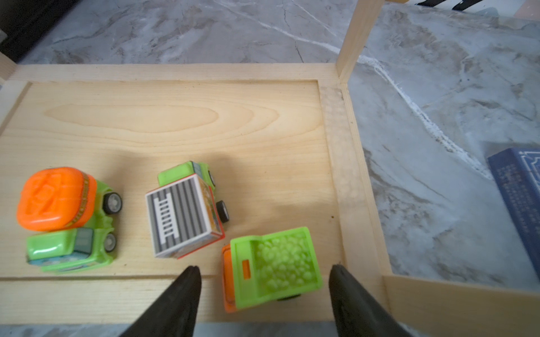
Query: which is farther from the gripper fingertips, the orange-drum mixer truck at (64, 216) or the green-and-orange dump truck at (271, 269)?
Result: the orange-drum mixer truck
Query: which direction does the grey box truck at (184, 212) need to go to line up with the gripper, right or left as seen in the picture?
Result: right
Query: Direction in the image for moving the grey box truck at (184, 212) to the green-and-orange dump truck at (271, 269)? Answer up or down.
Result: down
